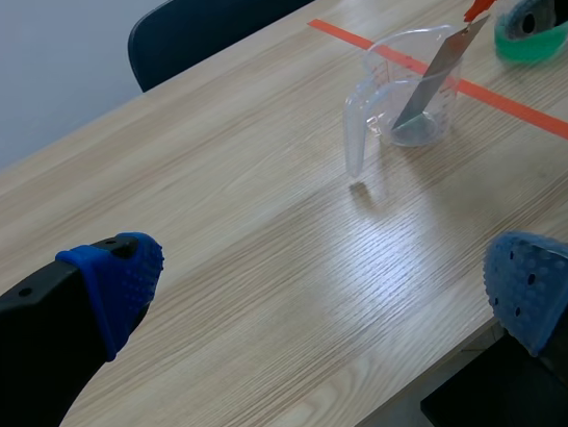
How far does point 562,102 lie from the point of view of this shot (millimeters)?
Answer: The depth is 408mm.
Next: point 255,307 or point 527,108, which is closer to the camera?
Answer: It looks like point 255,307 is nearer.
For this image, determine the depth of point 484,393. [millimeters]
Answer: Around 464mm.
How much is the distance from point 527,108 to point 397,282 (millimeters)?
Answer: About 244mm, straight-line.
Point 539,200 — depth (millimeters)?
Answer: It's 338mm away.
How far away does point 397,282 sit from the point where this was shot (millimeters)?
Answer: It's about 321mm away.
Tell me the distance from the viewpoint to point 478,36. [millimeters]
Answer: Depth: 524mm.
